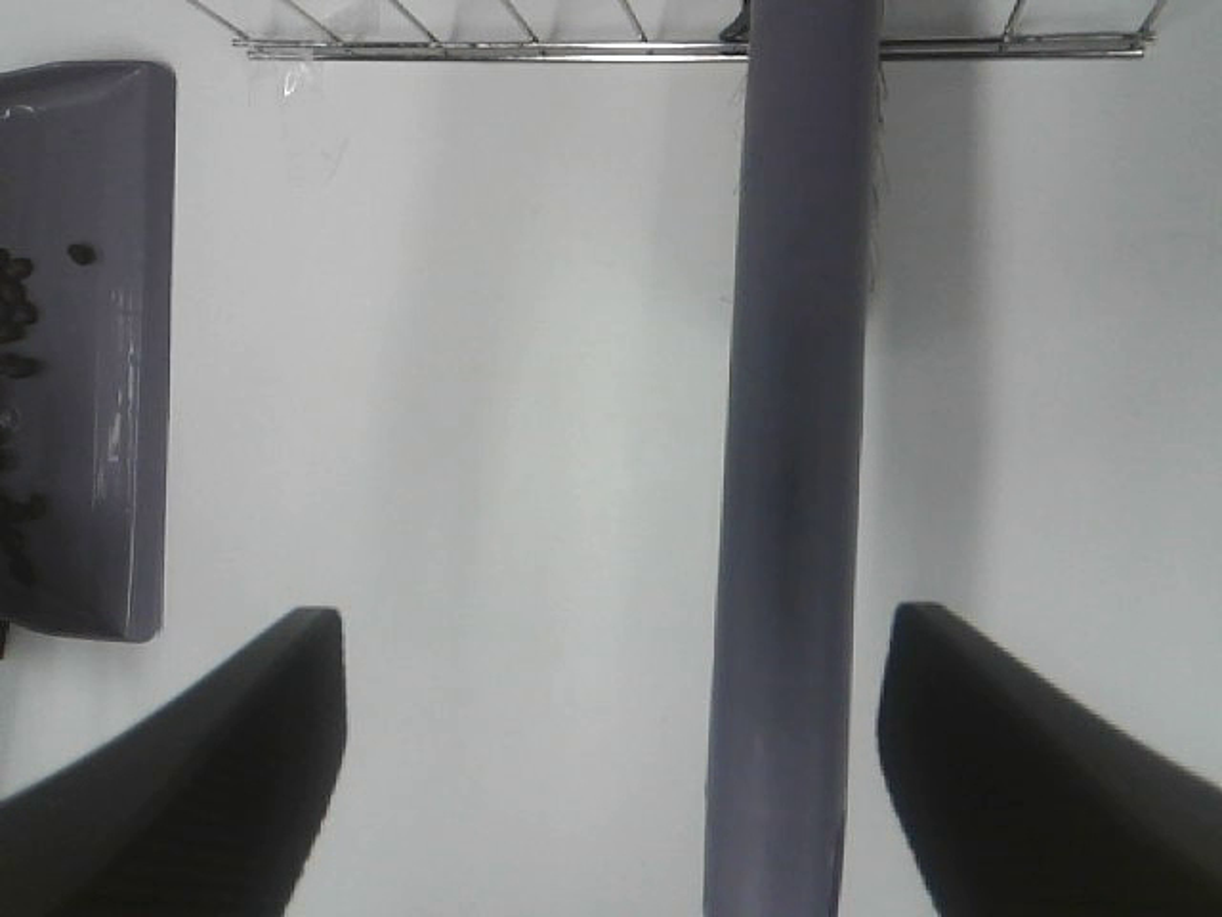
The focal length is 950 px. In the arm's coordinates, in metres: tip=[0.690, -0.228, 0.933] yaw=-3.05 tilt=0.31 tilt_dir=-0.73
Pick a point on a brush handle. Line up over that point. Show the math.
Brush handle: pixel (795, 478)
Going straight down, the gripper lands at: (727, 438)
Error right in the picture ~ 0.022 m
Error up in the picture ~ 0.012 m (measured parallel to the ground, though from here the point appears below the landing spot)
Picture right, in the arm's axes = (cos(yaw), sin(yaw)) = (cos(-3.05), sin(-3.05)) = (-0.996, -0.091)
Picture up, in the arm's axes = (-sin(yaw), cos(yaw)) = (0.091, -0.996)
Move = error right * picture right + error up * picture up = 0.022 * (-0.996, -0.091) + 0.012 * (0.091, -0.996) = (-0.021, -0.014) m
New position = tip + move = (0.690, -0.228) + (-0.021, -0.014) = (0.669, -0.242) m
Length of the move = sqrt((-0.021)**2 + (-0.014)**2) = 0.025 m
Already lined up (within 0.02 m)? 0.025 >= 0.02, so no
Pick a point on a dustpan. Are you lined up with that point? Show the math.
Dustpan: pixel (98, 285)
Going straight down, the gripper lands at: (727, 438)
Error right in the picture ~ -0.248 m
Error up in the picture ~ 0.047 m
Picture right, in the arm's axes = (cos(yaw), sin(yaw)) = (cos(-3.05), sin(-3.05)) = (-0.996, -0.091)
Picture up, in the arm's axes = (-sin(yaw), cos(yaw)) = (0.091, -0.996)
Move = error right * picture right + error up * picture up = -0.248 * (-0.996, -0.091) + 0.047 * (0.091, -0.996) = (0.251, -0.024) m
New position = tip + move = (0.690, -0.228) + (0.251, -0.024) = (0.941, -0.252) m
Length of the move = sqrt(0.251**2 + (-0.024)**2) = 0.252 m
Lined up (within 0.02 m)? 0.252 >= 0.02, so no
